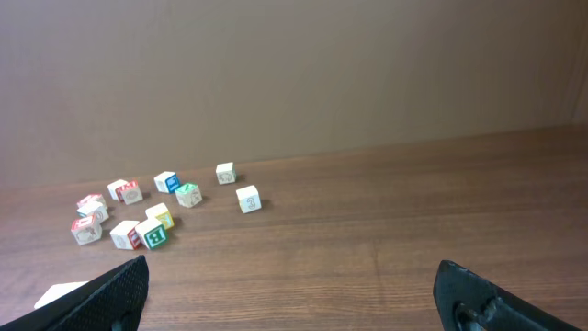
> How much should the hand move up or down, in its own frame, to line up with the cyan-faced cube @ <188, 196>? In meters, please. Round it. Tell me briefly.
Go 0.19 meters down.
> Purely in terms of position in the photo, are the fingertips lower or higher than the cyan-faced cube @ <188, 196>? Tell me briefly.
The fingertips are lower in the photo.
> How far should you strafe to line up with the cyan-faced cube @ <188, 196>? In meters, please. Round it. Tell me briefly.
Probably 0.18 meters left.
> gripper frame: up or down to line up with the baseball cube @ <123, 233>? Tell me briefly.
It's down in the gripper's frame.
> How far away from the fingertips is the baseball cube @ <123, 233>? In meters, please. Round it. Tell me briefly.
roughly 0.40 meters
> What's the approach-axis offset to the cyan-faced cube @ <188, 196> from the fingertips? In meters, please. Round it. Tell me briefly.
0.37 meters from the fingertips.
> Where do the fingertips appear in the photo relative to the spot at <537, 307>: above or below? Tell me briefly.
The fingertips appear above the spot at <537, 307> in the photo.
